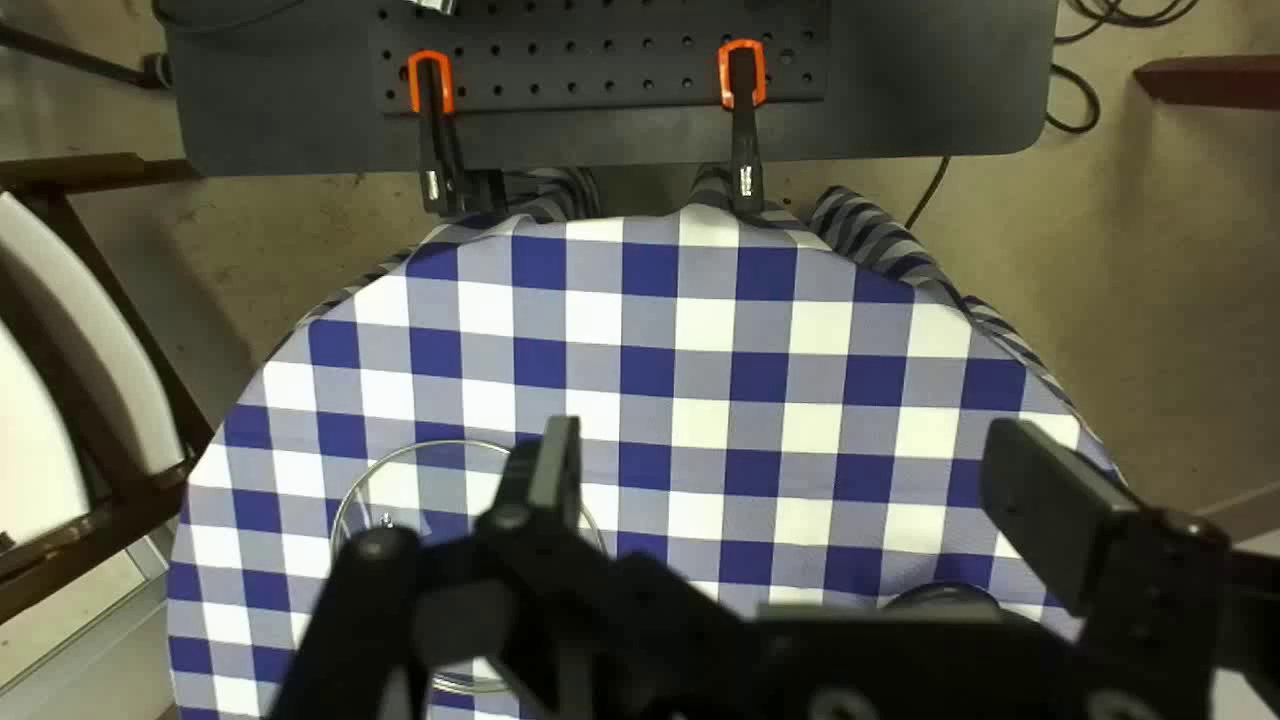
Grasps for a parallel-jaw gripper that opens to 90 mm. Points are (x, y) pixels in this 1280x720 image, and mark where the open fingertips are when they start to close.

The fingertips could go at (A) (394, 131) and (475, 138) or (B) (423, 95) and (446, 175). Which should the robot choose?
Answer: A

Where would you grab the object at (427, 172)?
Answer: [[410, 144], [459, 144]]

